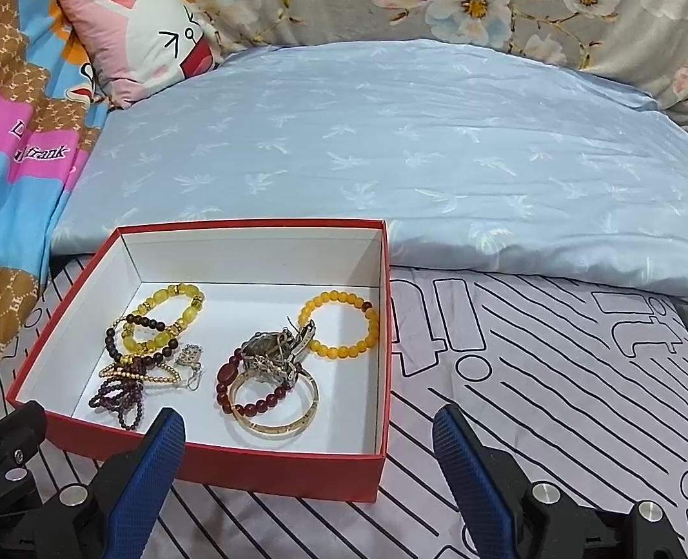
depth from camera for the surface at (442, 253)
Maybe 33.4 centimeters.

Figure out the depth difference between the surface at (39, 478) and the closer surface at (485, 460)
11.1 centimeters more distance.

How much is the distance from the surface at (39, 478) to the surface at (108, 365)?
Best guess: 10.6 centimeters.

does the surface at (333, 496) exceed 10 centimeters in distance from the camera
Yes or no?
yes

